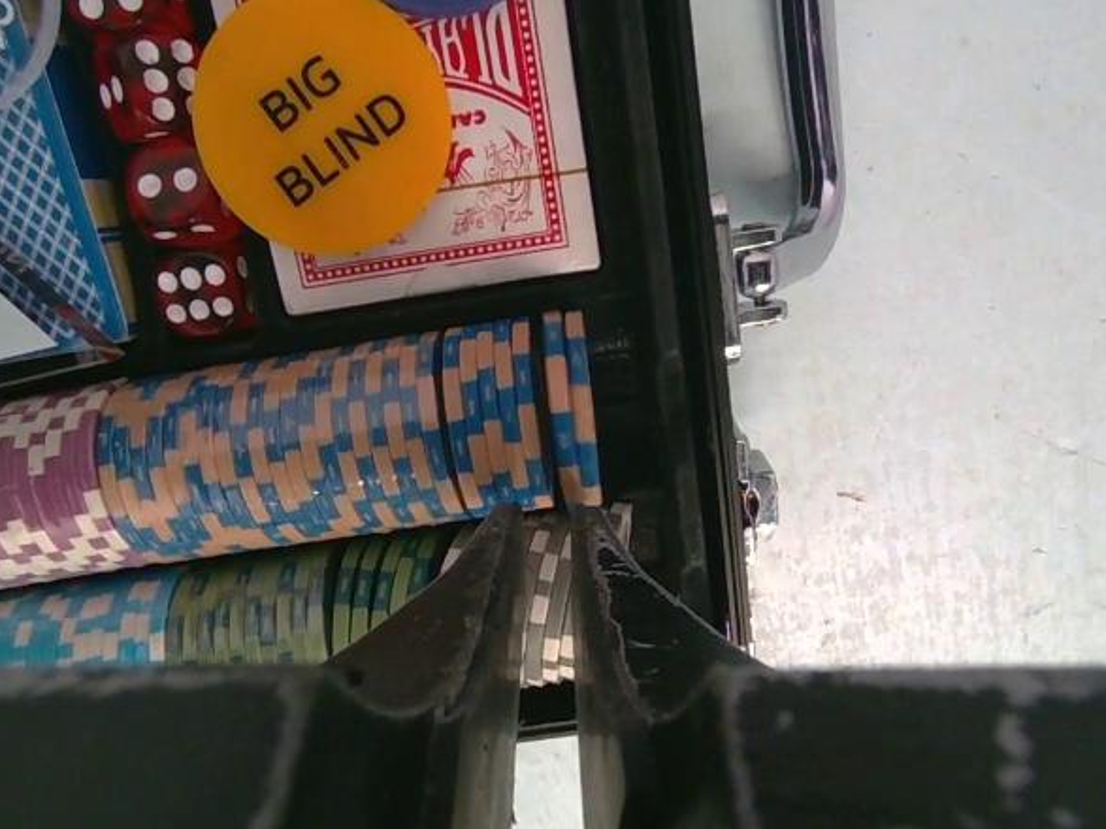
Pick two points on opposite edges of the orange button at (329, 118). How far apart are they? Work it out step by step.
Physical span ~ 4.8 cm
Edges: (195, 118), (449, 118)
Span in the image = 449 - 195 = 254 px
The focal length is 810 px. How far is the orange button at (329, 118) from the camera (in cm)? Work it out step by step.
Depth = focal length * physical span / span in the image = 810 * 4.8 / 254 = 15.3 cm
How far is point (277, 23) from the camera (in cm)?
14.8
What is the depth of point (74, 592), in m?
0.18
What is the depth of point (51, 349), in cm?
16.1
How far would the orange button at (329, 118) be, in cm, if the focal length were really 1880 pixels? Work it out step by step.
Depth = focal length * physical span / span in the image = 1880 * 4.8 / 254 = 35.5 cm
